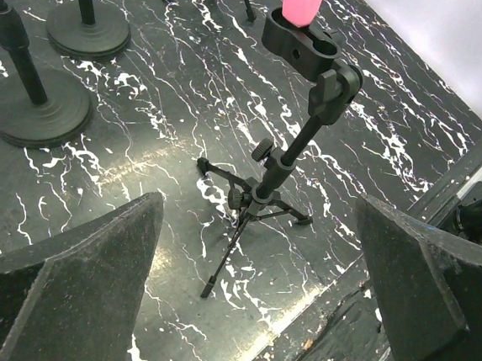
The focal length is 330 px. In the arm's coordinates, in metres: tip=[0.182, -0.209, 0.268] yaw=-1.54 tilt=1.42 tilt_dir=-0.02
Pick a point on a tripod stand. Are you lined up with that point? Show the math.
Tripod stand: at (311, 54)
Where the gripper would land if lowered straight down: (186, 291)
Gap right in the picture ≈ 0.027 m
Gap up in the picture ≈ 0.090 m
Picture right, in the arm's axes = (cos(yaw), sin(yaw)) = (cos(-1.54), sin(-1.54)) = (0.031, -1.000)
Picture up, in the arm's axes = (-sin(yaw), cos(yaw)) = (1.000, 0.031)
Move = gap right × picture right + gap up × picture up = 0.027 × (0.031, -1.000) + 0.090 × (1.000, 0.031) = (0.091, -0.024) m
Goal = tip + move = (0.182, -0.209) + (0.091, -0.024) = (0.273, -0.233) m
Length of the move = √(0.091² + (-0.024)²) = 0.094 m
Lined up (within 0.02 m)? 0.094 ≥ 0.02, so no
